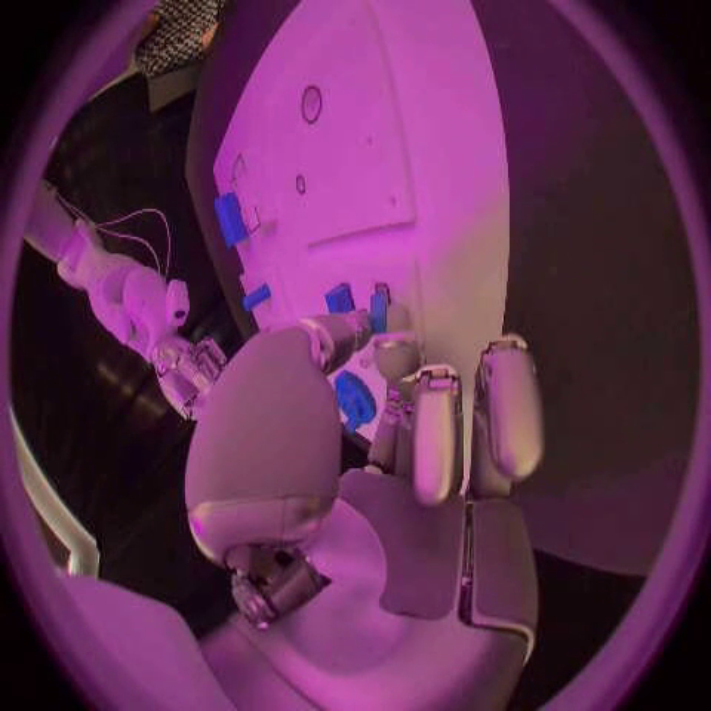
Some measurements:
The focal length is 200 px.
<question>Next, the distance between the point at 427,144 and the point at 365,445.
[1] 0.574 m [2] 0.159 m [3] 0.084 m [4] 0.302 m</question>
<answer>4</answer>
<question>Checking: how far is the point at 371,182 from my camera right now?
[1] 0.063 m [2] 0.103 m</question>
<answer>2</answer>
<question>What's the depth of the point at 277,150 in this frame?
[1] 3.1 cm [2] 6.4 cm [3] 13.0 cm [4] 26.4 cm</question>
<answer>3</answer>
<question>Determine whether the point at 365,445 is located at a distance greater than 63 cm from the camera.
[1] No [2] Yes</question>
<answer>1</answer>
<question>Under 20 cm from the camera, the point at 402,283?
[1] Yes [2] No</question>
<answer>1</answer>
